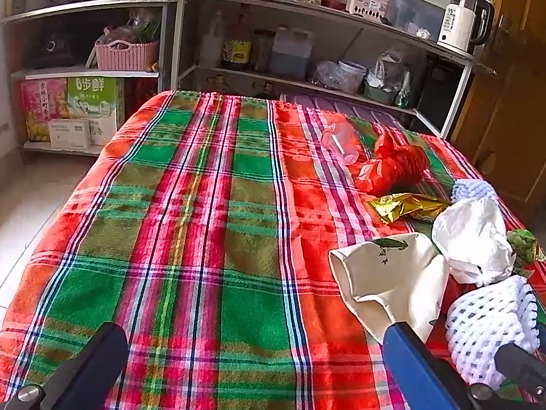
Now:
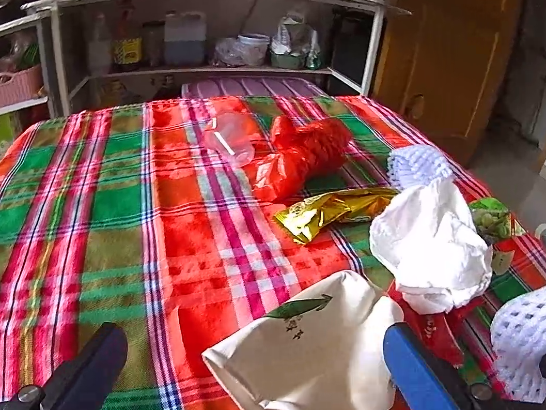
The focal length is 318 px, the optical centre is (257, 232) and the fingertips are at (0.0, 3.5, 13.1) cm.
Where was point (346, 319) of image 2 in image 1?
[414, 262]
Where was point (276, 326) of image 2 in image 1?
[374, 249]
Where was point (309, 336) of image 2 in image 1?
[391, 264]
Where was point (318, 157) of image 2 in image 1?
[405, 169]
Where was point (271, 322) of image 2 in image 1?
[372, 245]
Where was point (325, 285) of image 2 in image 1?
[404, 236]
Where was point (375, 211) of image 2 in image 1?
[439, 213]
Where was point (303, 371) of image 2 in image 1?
[385, 283]
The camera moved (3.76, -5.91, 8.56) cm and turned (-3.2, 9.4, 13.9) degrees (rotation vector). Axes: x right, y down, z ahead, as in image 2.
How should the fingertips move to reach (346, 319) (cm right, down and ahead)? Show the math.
Same point in image 1: (414, 262)
Lens distortion: noticeable, but triangulation still works here
With the camera's turn undone = (414, 262) rotated by (3.2, -9.4, -13.9) degrees = (354, 213)
Disparity in y = 213 - 319 = -106 px
Pixels from centre = 213 - 232 = -19 px
Depth = (focal length * move down - pixels from centre * move ahead) / disparity = (318 * (-5.91) - (-19) * 8.56) / (-106) = (-1879.38 - (-162.64)) / (-106) = -1716.74 / (-106) = 16.2 cm
Right of the camera: about 4.8 cm
Down from the camera: about 4.7 cm
Offset = (right, down, depth) - fingertips = (4.8, 4.7, 16.2) - (0.0, 3.5, 13.1) = (4.8, 1.2, 3.1) cm
Would the fingertips close on that exact spot? no
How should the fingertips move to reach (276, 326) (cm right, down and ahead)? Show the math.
Same point in image 1: (374, 249)
Lens distortion: small
With the camera's turn undone = (374, 249) rotated by (3.2, -9.4, -13.9) degrees = (317, 210)
Disparity in y = 210 - 326 = -116 px
Pixels from centre = 210 - 232 = -22 px
Depth = (focal length * move down - pixels from centre * move ahead) / disparity = (318 * (-5.91) - (-22) * 8.56) / (-116) = (-1879.38 - (-188.32)) / (-116) = -1691.06 / (-116) = 14.6 cm
Right of the camera = (x - centre x) * depth / focal length = (276 - 257) * 14.6 / 318 = 0.9 cm
Down from the camera = (y - centre y) * depth / focal length = (326 - 232) * 14.6 / 318 = 4.3 cm
Offset = (right, down, depth) - fingertips = (0.9, 4.3, 14.6) - (0.0, 3.5, 13.1) = (0.9, 0.8, 1.5) cm
Would the fingertips close on that exact spot? maybe
